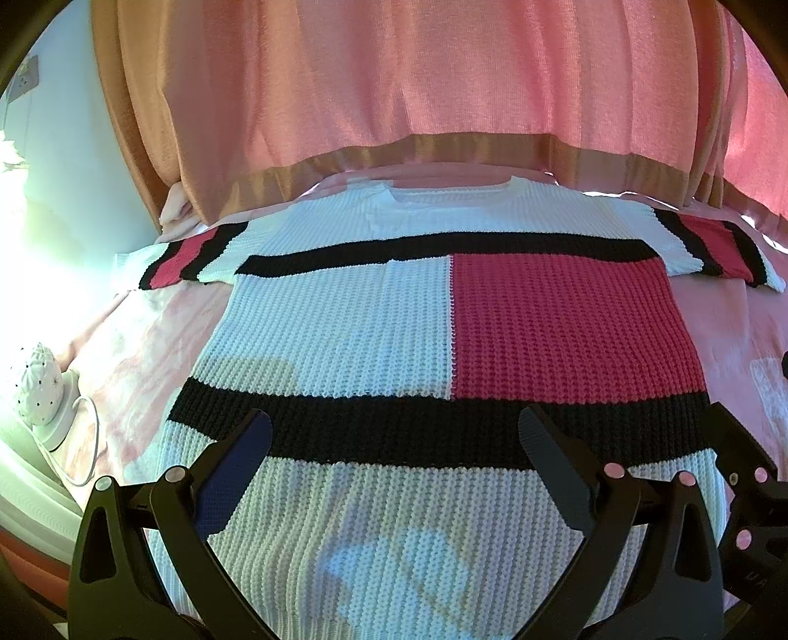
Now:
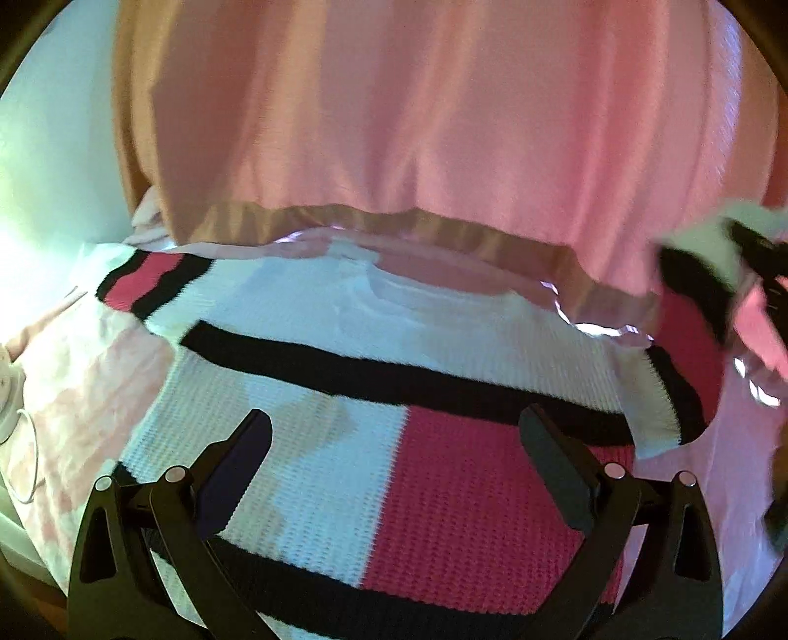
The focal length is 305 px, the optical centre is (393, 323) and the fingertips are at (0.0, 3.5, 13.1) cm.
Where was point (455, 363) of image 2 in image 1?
[482, 225]
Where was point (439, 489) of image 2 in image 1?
[498, 300]
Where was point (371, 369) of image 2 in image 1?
[411, 241]
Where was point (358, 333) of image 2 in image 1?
[393, 224]
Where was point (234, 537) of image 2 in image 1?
[316, 390]
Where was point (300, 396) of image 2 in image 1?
[357, 271]
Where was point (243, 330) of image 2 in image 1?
[292, 250]
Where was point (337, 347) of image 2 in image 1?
[379, 236]
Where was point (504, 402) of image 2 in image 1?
[532, 241]
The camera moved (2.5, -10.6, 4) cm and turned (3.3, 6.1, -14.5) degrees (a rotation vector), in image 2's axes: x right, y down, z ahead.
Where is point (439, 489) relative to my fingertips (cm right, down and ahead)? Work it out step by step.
In image 1: (498, 300)
Lens distortion: too large to triangulate
Estimated depth ≈ 19.4 cm
Right of the camera ≈ 3.3 cm
Down from the camera ≈ 11.9 cm
Offset = (right, down, depth) - fingertips = (3.3, 11.9, 19.4) - (0.0, 3.5, 13.1) = (3.3, 8.4, 6.3) cm
Is that point where the fingertips would close? no
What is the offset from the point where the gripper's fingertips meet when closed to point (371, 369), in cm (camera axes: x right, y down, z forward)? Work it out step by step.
In image 1: (411, 241)
Lens distortion: small
Without the rotation = (411, 241) rotated by (-3.3, -6.1, 14.5) degrees = (396, 263)
Parallax in y = 263 - 369 = -106 px
Pixels from centre = 263 - 323 = -60 px
Depth = (focal length × move down - pixels from centre × move ahead) / parallax = (305 × (-10.6) - (-60) × 4) / (-106) = (-3233 - (-240)) / (-106) = -2993 / (-106) = 28.2 cm
Right of the camera = (x - centre x) × depth / focal length = (371 - 393) × 28.2 / 305 = -2.0 cm
Down from the camera = (y - centre y) × depth / focal length = (369 - 323) × 28.2 / 305 = 4.3 cm
Offset = (right, down, depth) - fingertips = (-2.0, 4.3, 28.2) - (0.0, 3.5, 13.1) = (-2.0, 0.8, 15.1) cm
Is that point where the fingertips would close? no
